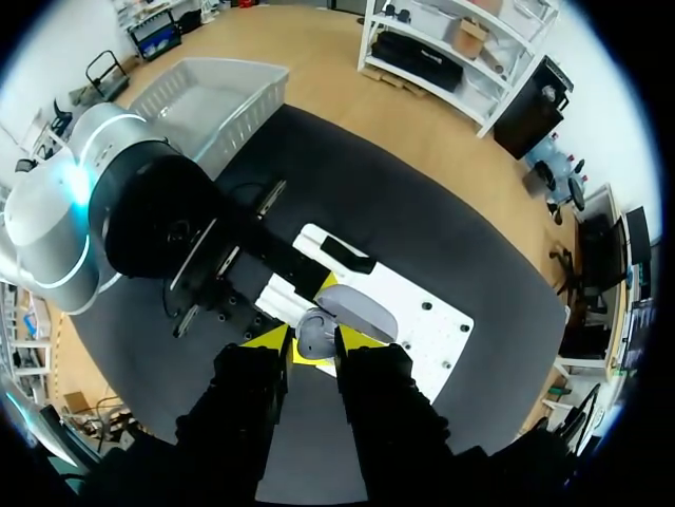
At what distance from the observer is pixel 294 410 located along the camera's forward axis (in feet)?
0.80

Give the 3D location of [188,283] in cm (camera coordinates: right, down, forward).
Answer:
(-8.1, 2.2, 11.7)

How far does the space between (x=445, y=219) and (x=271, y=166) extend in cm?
28.7

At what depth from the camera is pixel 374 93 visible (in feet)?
4.46

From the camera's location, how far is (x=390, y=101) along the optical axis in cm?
134.6

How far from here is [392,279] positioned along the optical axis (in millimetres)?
286

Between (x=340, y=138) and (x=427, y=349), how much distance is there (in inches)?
13.95

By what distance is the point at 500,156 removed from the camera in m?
1.30

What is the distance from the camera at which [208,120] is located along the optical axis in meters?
0.36

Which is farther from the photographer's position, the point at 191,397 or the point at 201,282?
the point at 191,397

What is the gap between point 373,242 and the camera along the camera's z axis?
0.30 meters

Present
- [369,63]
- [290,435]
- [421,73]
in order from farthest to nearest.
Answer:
[369,63] → [421,73] → [290,435]

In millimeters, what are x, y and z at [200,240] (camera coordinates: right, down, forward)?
(-74, -4, 122)

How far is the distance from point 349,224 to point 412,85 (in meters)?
1.81

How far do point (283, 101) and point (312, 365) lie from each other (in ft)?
1.46

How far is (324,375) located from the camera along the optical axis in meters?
0.26

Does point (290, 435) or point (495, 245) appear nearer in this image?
point (290, 435)

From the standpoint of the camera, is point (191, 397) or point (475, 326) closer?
point (191, 397)

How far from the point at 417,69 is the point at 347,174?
1691mm

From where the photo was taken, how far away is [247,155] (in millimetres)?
330

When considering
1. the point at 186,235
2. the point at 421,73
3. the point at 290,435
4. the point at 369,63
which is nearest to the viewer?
the point at 186,235

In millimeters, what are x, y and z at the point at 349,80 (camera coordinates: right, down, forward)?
(212, -1294, 1387)

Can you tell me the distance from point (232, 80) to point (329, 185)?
33.2 centimetres
